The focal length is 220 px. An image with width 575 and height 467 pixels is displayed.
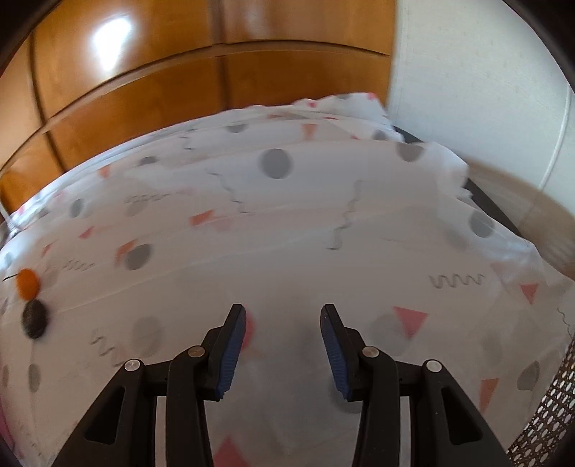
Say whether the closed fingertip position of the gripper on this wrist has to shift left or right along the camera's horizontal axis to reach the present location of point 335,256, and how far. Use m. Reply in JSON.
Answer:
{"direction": "right", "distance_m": 0.039}

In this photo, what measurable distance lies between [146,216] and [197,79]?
276mm

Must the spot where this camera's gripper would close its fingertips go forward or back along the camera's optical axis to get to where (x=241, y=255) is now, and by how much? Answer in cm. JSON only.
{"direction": "forward", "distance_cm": 3.8}

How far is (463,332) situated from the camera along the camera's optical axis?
0.375 feet

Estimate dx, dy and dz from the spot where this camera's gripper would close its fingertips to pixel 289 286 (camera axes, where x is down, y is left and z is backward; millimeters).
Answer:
(-12, -3, -21)

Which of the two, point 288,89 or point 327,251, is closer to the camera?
point 327,251

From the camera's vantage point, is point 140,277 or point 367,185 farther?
point 367,185

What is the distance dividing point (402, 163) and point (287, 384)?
20.9 centimetres

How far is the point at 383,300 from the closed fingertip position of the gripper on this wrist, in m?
0.069

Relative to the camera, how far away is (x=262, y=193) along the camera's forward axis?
0.213 meters

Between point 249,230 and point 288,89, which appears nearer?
point 249,230

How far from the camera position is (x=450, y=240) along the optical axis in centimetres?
17.2

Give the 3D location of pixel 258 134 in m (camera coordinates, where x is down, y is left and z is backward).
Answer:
(-0.155, 0.032, -0.265)

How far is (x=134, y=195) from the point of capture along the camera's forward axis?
0.232 meters

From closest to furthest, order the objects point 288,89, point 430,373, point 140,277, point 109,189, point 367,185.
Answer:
point 430,373 → point 140,277 → point 367,185 → point 109,189 → point 288,89

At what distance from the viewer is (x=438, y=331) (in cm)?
11.9

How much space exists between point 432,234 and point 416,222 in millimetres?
20

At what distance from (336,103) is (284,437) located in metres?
0.418

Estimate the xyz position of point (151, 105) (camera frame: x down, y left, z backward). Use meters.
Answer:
(-0.261, 0.237, -0.283)

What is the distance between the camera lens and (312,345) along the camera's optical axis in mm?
123

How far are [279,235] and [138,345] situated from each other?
0.139 metres

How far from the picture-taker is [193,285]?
15.1 cm

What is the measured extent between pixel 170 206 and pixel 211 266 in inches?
4.07

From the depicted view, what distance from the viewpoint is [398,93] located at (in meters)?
0.378

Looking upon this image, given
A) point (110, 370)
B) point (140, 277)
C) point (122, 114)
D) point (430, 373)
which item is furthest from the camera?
point (122, 114)

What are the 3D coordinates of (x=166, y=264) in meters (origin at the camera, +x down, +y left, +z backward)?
(0.011, 0.095, -0.163)

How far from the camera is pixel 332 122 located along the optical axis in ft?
0.958
